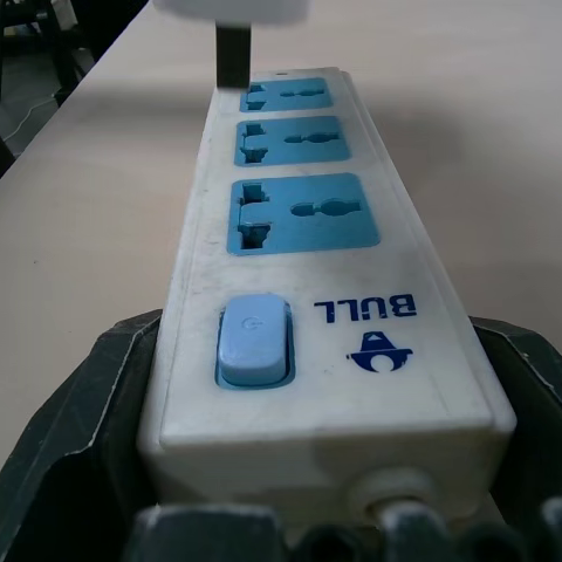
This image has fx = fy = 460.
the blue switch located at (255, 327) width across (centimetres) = 1.1
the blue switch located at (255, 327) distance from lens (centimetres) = 7.1
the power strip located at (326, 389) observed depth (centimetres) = 6.7
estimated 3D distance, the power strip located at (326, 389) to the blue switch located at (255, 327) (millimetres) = 14
